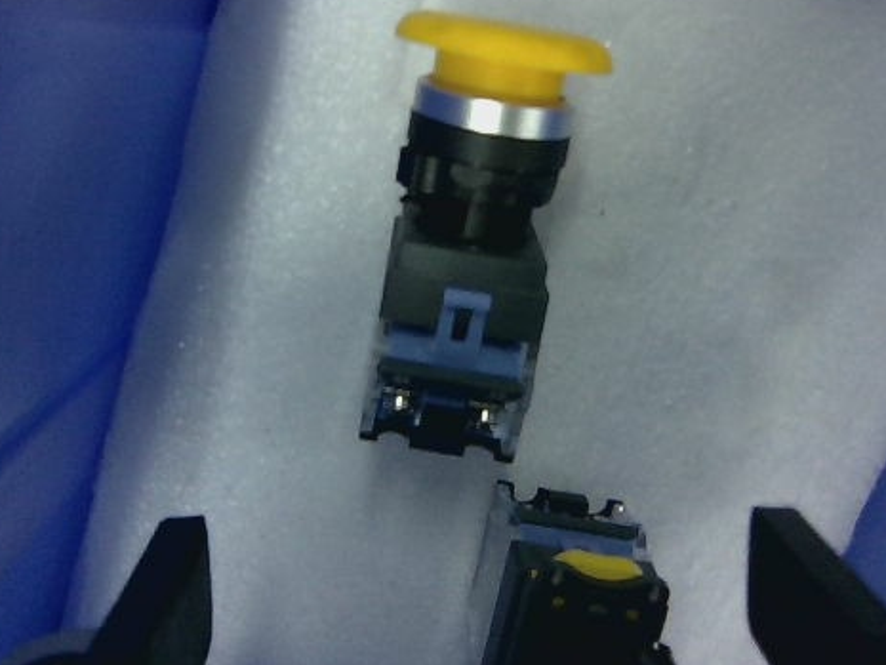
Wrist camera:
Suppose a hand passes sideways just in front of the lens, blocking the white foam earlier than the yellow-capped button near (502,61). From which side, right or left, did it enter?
Right.
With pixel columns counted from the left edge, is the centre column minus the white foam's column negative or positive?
Negative.
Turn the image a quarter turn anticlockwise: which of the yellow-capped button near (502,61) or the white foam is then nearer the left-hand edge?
The yellow-capped button.
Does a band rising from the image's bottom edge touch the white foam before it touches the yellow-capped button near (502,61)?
Yes.
